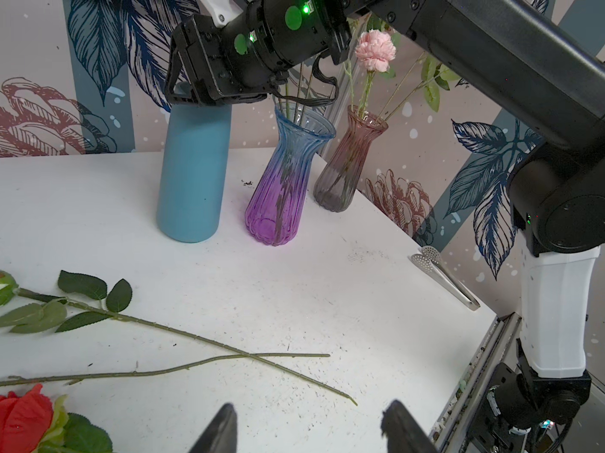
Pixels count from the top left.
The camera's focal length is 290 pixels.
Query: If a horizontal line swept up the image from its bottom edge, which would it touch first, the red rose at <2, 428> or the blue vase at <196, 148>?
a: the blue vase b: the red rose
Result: b
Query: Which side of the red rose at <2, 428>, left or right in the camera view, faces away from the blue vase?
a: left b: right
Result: a
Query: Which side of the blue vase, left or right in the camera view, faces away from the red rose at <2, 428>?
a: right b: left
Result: a
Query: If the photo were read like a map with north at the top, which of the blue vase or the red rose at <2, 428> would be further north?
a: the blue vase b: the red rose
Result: a
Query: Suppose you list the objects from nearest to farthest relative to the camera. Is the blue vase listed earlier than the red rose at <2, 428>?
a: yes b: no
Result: b
